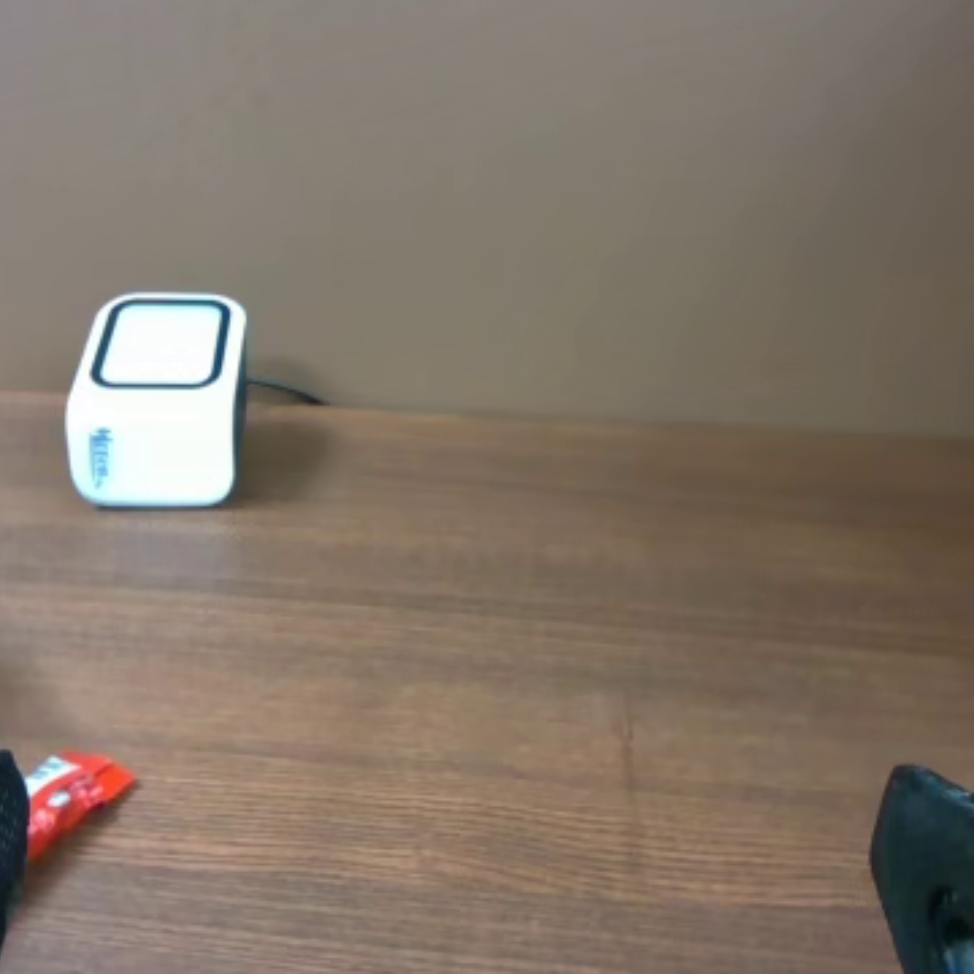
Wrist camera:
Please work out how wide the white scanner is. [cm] 9.2 cm
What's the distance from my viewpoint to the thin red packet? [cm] 30.6 cm
